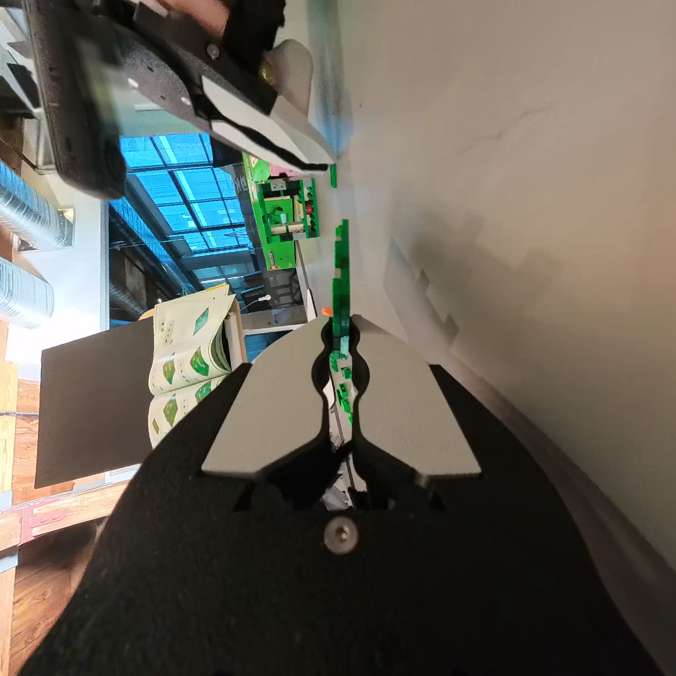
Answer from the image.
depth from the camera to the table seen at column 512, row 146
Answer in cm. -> 7.1 centimeters
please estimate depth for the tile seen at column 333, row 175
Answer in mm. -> 230 millimeters
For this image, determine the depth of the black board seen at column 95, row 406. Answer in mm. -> 571 millimeters
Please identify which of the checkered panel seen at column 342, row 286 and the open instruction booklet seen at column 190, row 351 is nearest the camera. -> The checkered panel
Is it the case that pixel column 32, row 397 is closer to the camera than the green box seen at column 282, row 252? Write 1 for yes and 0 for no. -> 0
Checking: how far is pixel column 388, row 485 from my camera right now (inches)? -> 2.8 inches
